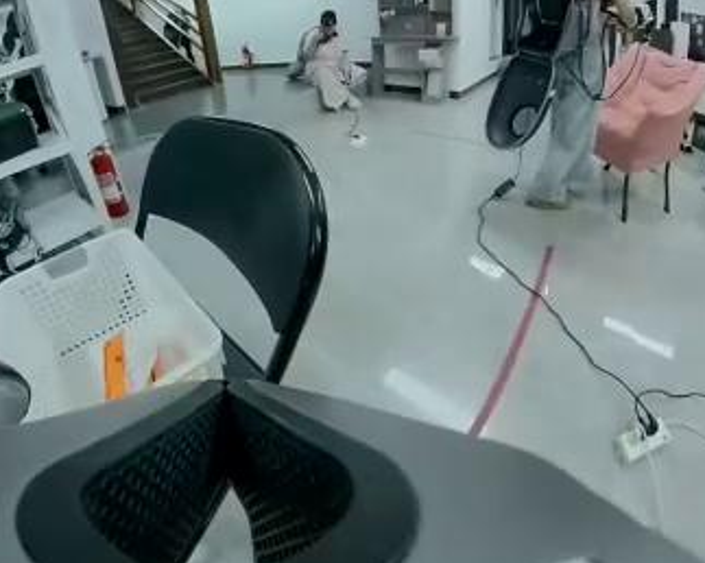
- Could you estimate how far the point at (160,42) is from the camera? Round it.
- 3.5 m
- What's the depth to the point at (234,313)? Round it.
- 1.2 m
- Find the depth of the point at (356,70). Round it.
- 3.1 m
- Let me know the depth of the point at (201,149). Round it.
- 0.4 m
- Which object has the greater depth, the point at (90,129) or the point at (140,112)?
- the point at (140,112)
